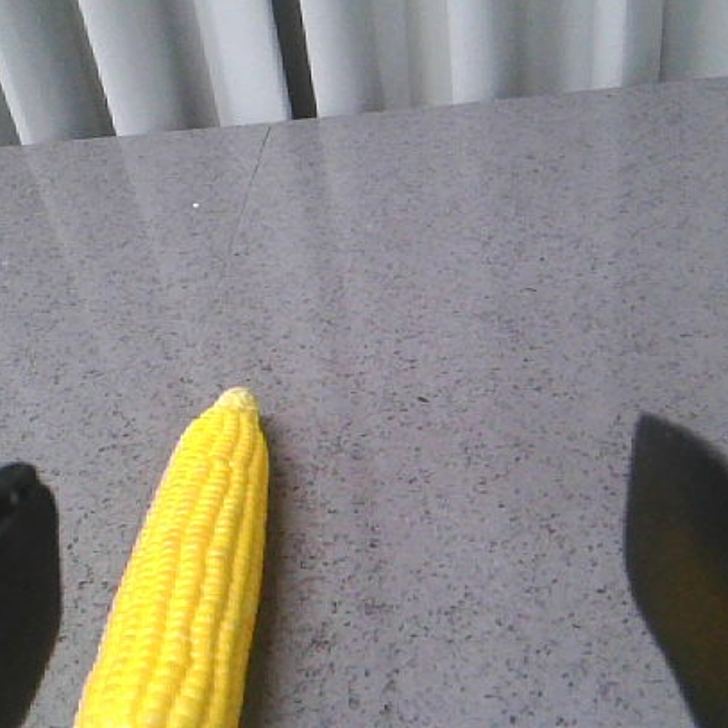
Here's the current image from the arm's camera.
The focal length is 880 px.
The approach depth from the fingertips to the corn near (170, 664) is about 4in.
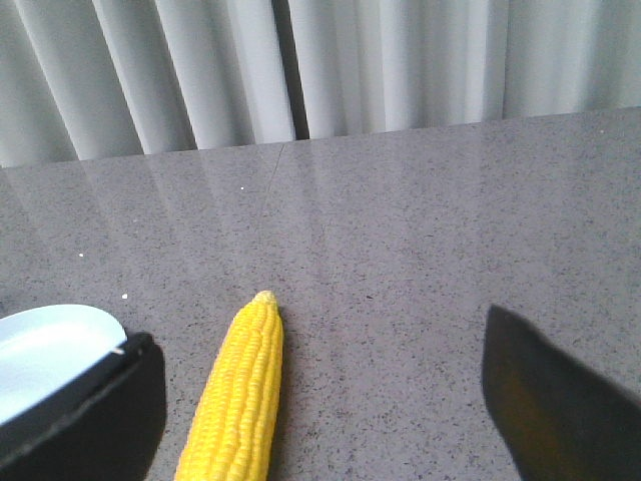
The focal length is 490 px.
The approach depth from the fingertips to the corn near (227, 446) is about 4in.
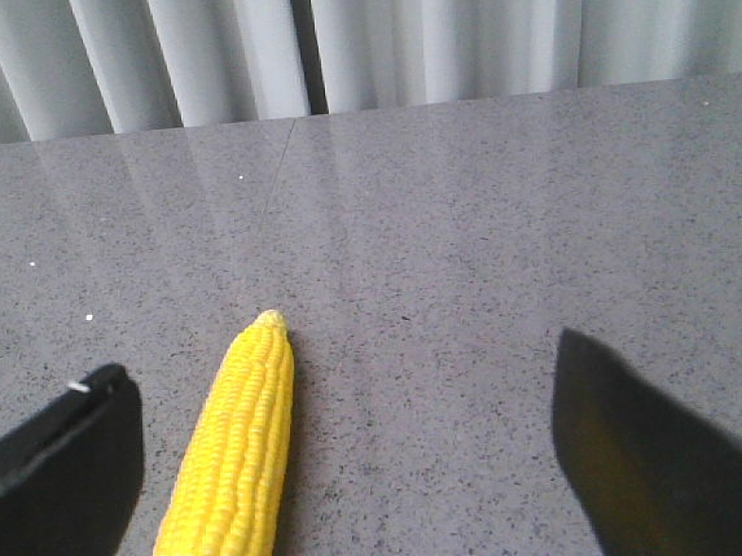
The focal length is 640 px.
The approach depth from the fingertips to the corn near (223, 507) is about 5in.
